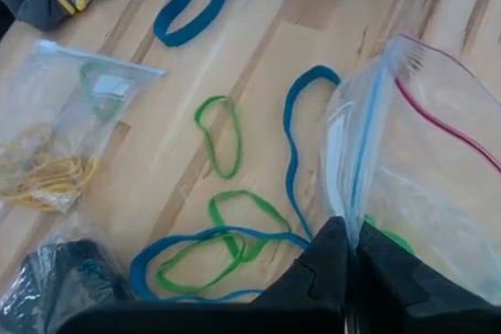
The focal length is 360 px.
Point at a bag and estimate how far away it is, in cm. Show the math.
Pixel: (28, 163)
Edge pixels: (1, 200), (101, 55)
Apparent size = √((101 − 1)² + (200 − 55)²) = 176 px
Physical size ≈ 16.1 cm
Depth = focal length × physical size ÷ apparent size = 360 × 16.1 ÷ 176 = 32.9 cm
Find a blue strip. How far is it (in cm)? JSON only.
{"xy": [183, 36], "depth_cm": 33.6}
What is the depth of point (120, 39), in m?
0.36
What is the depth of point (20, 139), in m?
0.35
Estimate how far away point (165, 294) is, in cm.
26.9
